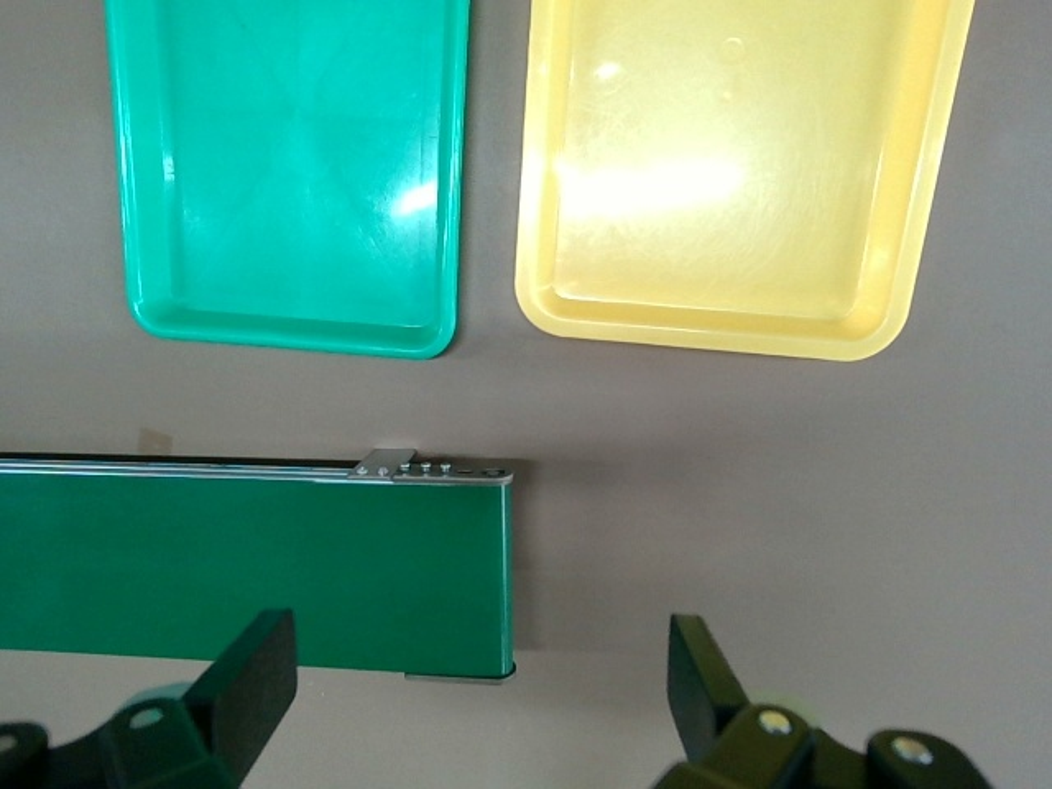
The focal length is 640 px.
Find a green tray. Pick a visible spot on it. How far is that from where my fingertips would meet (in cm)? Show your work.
Where the fingertips would meet: at (488, 628), depth ≈ 16.4 cm
Green tray: at (290, 130), depth ≈ 46.1 cm
Forward = object depth - fingertip depth = 46.1 - 16.4 = 29.7 cm
Right of the fingertips ≈ -16.4 cm
Down from the fingertips ≈ -25.4 cm
Distance = sqrt(forward^2 + right^2 + down^2) = sqrt(29.7^2 + (-16.4)^2 + (-25.4)^2) = 42.4 cm
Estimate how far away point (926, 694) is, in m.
0.509
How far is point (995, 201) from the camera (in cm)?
42.5
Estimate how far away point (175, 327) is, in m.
0.480
